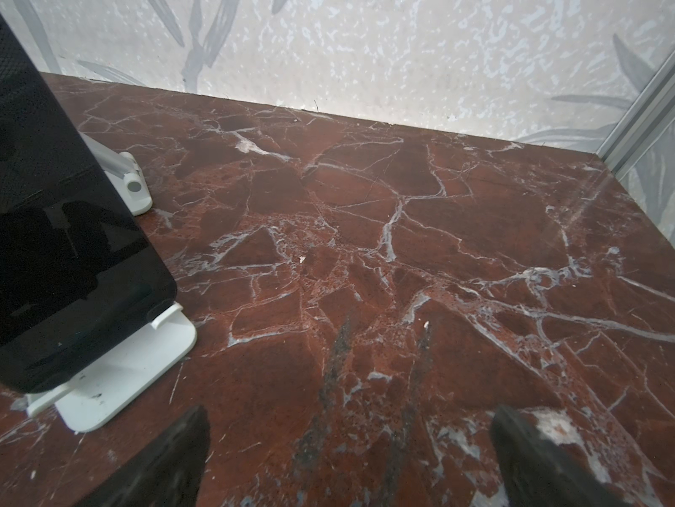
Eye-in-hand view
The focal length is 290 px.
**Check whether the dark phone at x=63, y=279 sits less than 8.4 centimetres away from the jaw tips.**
no

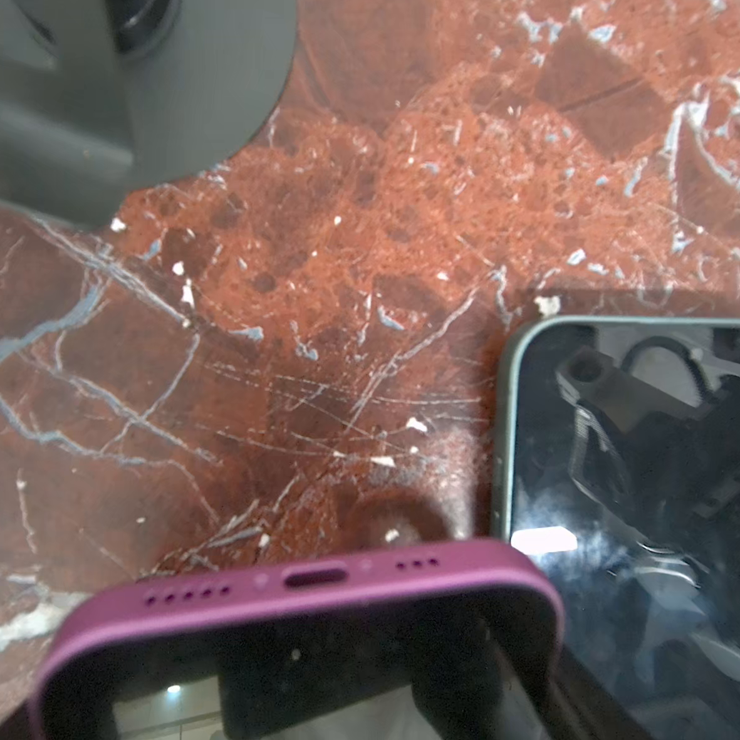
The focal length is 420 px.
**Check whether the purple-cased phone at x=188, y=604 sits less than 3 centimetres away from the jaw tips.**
no

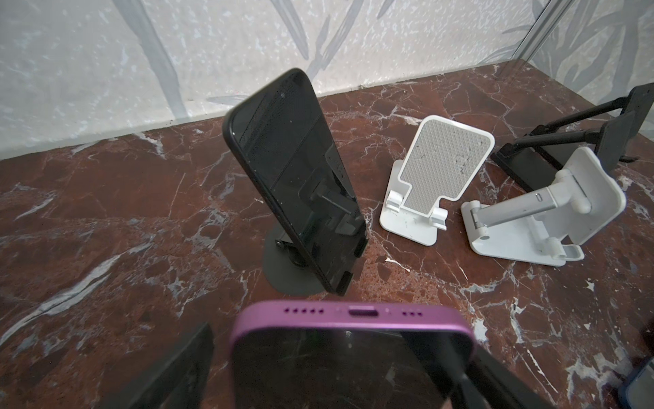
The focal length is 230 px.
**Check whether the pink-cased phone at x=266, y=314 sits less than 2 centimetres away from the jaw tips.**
no

